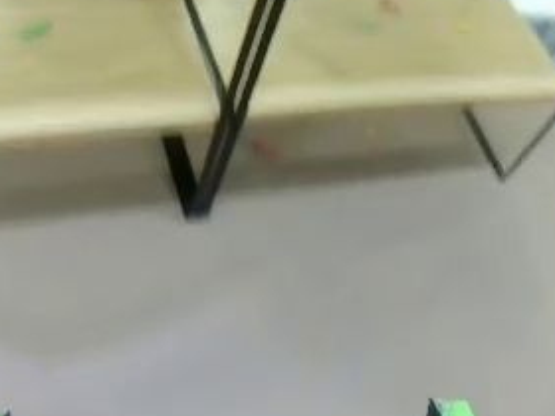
Does the surface at x=379, y=46 lie beyond 1000 mm of the camera? Answer yes or no.
no
Give me the depth of the surface at x=104, y=16. Give it in millimetres. A rough figure will do.
620
Of the two, the surface at x=444, y=191 and the surface at x=78, y=52, which one is farther back?
surface at x=444, y=191
What's the depth to the surface at x=111, y=133? Give it in millimetres. A rough figure will do.
566
How far off is the surface at x=337, y=411 from whoever took this picture? Give it in millimetres. A rough figure will do.
663
